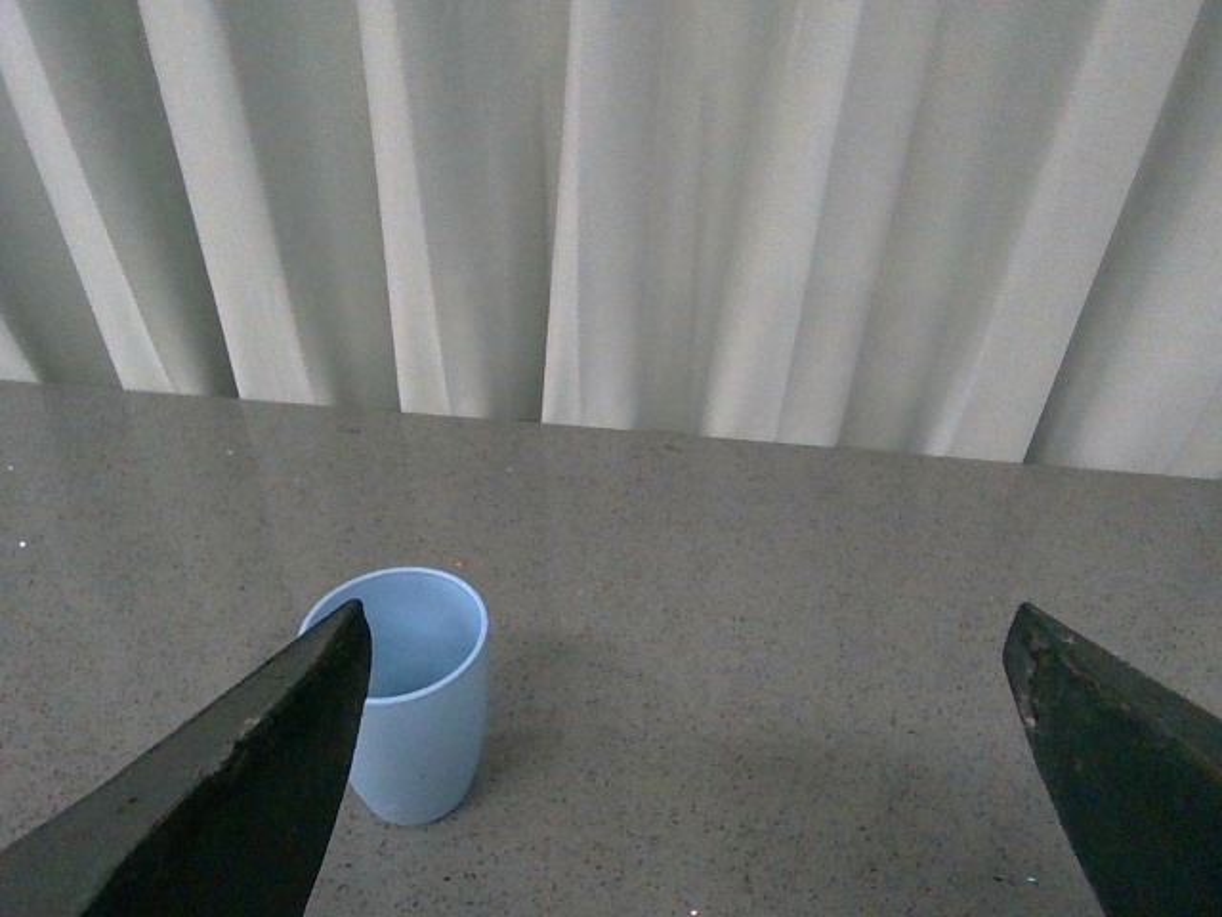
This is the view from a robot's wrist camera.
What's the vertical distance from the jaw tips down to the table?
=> ~25.4 centimetres
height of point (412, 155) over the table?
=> ~23.7 centimetres
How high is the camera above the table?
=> ~32.4 centimetres
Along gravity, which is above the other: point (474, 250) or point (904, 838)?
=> point (474, 250)
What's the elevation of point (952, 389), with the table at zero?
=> ~6.3 centimetres
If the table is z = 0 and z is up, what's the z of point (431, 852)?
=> ~0.0 centimetres
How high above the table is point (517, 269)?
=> ~14.2 centimetres
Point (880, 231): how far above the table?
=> ~19.1 centimetres
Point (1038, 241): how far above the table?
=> ~19.3 centimetres
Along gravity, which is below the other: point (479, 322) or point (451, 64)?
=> point (479, 322)
